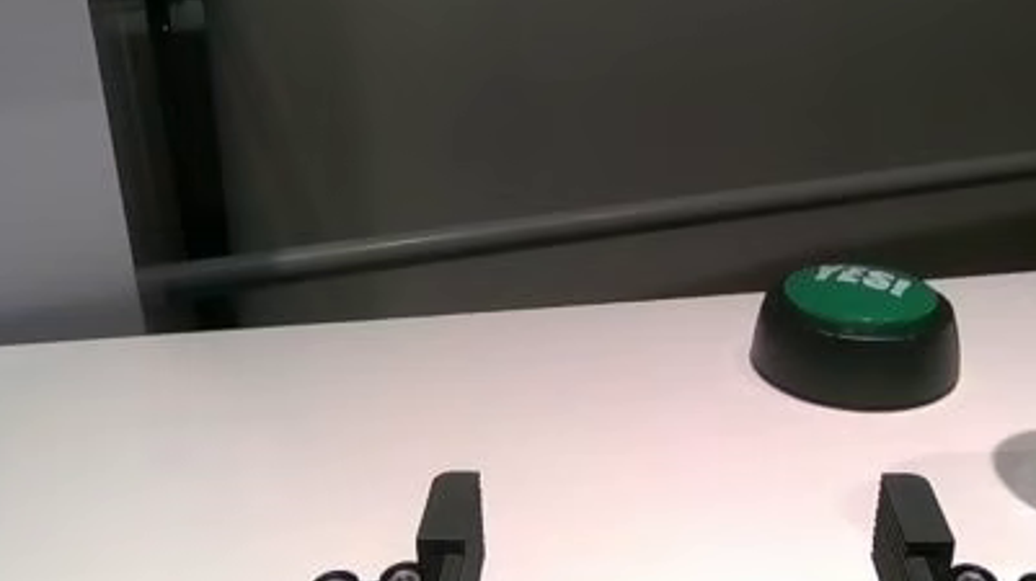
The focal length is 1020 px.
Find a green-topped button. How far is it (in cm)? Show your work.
Pixel: (851, 334)
Opposite edges: (755, 336), (954, 336)
Apparent size = 954 - 755 = 199 px
Real size ~ 8.0 cm
Depth = focal length * real size / apparent size = 1020 * 8.0 / 199 = 41.0 cm
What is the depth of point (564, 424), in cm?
38.3
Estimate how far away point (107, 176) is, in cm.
46.1
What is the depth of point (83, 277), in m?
0.473
